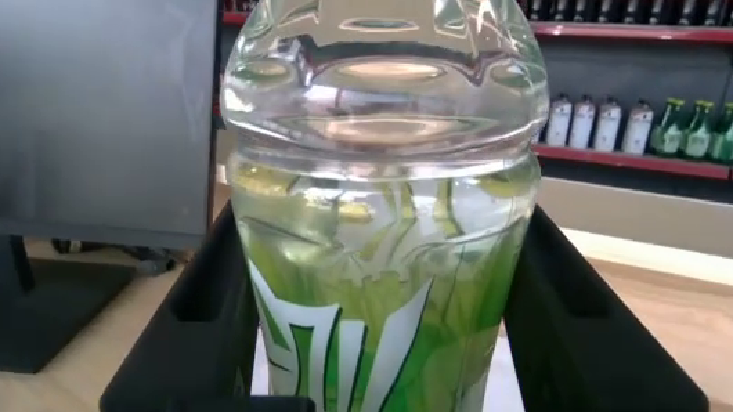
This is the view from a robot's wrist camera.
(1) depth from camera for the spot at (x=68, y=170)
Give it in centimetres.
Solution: 42.5 cm
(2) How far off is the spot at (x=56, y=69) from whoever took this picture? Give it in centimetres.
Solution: 41.3 cm
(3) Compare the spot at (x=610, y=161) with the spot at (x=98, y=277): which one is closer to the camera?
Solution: the spot at (x=98, y=277)
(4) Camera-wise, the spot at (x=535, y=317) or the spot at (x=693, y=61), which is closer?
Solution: the spot at (x=535, y=317)
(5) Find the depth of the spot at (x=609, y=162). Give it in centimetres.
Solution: 155.4 cm
